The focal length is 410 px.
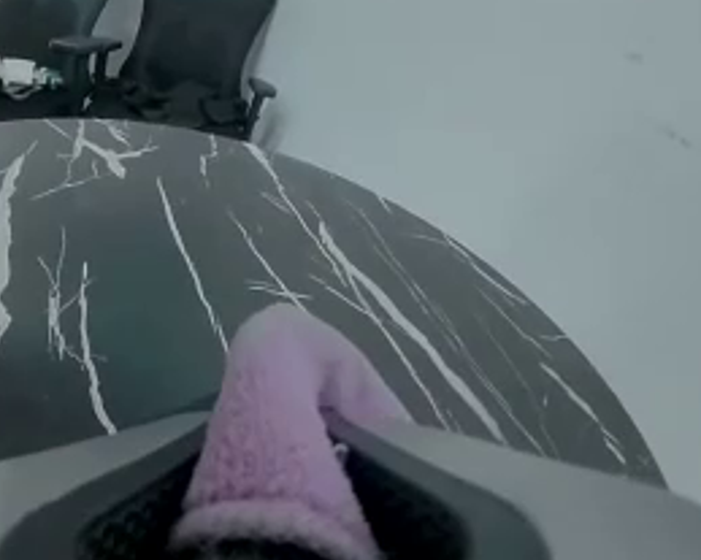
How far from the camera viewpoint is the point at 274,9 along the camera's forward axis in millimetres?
1383

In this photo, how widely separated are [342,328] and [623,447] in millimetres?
312

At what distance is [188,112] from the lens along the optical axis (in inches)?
48.59

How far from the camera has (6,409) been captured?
16.3 cm

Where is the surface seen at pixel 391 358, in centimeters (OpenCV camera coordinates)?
(3.4, 6.4, 34.0)

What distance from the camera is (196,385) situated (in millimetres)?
237

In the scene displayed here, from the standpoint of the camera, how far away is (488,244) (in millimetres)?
758

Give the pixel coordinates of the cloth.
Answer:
(282, 463)

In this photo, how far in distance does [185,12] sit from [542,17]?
1257mm

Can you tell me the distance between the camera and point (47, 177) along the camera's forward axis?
0.304 metres

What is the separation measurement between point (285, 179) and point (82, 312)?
0.341 metres

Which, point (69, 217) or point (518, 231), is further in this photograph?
point (518, 231)

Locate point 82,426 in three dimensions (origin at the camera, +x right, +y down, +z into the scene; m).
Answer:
(-0.135, 0.081, 0.182)

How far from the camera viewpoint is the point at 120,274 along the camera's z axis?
0.269m

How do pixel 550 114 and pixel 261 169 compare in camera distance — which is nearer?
pixel 261 169

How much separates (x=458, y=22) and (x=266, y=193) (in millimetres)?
649

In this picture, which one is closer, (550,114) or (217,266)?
(217,266)

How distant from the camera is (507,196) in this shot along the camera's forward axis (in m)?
0.730
